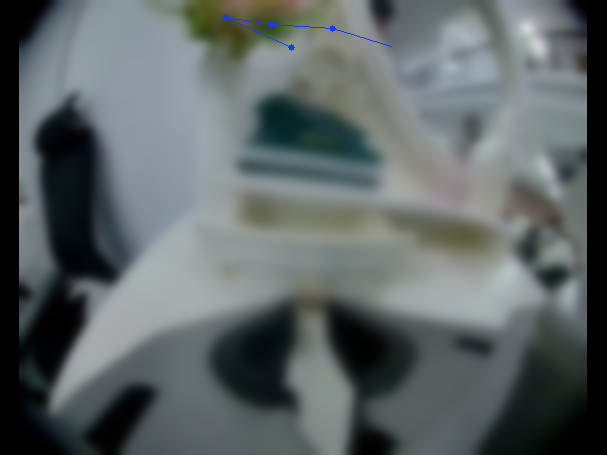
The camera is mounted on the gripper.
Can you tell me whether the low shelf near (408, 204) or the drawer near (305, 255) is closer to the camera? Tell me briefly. The drawer, I think.
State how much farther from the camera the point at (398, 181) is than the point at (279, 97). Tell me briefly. 10.7 cm, approximately.
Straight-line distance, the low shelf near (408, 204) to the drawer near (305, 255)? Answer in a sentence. It's about 12.2 cm.
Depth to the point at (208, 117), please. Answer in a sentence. It's 15.2 cm away.
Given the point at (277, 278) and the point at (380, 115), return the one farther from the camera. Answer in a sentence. The point at (380, 115) is further.
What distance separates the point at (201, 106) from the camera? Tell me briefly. Somewhere near 14.3 cm.
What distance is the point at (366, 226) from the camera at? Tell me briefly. 14.6 cm.
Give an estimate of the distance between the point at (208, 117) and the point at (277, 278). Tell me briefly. Close to 21.7 cm.
